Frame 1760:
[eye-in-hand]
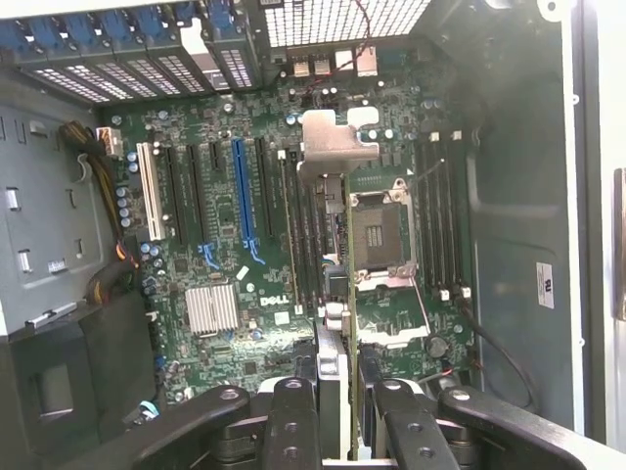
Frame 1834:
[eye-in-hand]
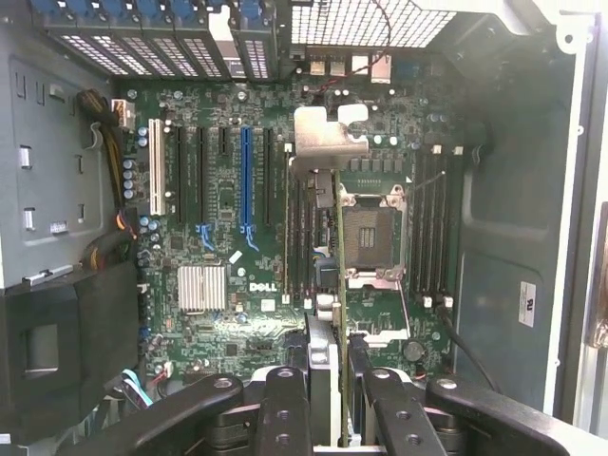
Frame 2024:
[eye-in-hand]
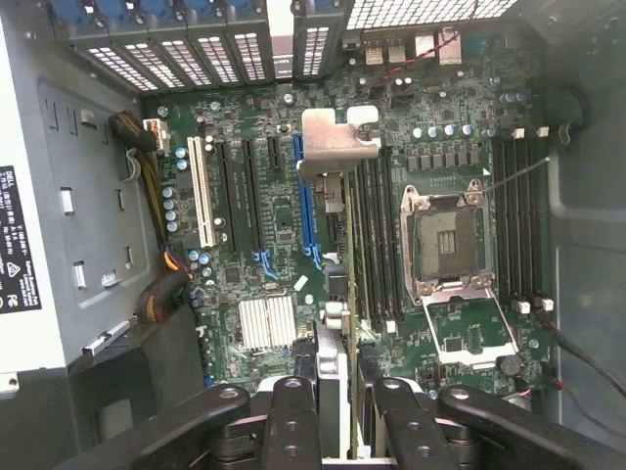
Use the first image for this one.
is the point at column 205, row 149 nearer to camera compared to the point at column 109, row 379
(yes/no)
No

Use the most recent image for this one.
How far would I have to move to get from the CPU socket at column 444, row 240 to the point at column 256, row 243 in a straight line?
The distance is about 0.157 metres.

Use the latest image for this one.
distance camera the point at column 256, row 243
That's 0.309 metres.

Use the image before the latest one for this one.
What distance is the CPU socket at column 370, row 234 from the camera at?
I'd say 0.359 metres.

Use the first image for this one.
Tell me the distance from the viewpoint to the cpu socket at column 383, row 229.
Roughly 0.358 metres from the viewpoint.

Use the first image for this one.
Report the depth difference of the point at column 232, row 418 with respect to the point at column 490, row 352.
Looks like -0.257 metres.

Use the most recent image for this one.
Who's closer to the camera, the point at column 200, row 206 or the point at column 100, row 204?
The point at column 100, row 204 is the nearer one.

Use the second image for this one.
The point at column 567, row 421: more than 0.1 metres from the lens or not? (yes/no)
Yes

